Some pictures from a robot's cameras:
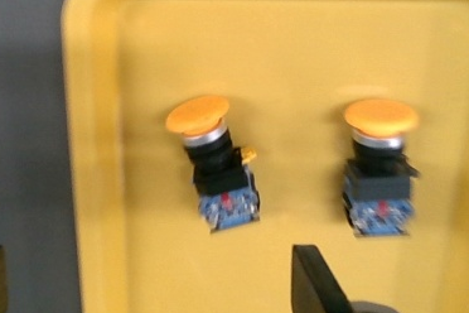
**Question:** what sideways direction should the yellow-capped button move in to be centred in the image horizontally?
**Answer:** left

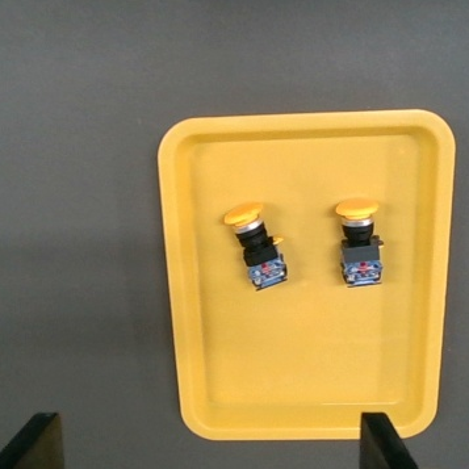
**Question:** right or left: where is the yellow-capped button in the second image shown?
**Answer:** right

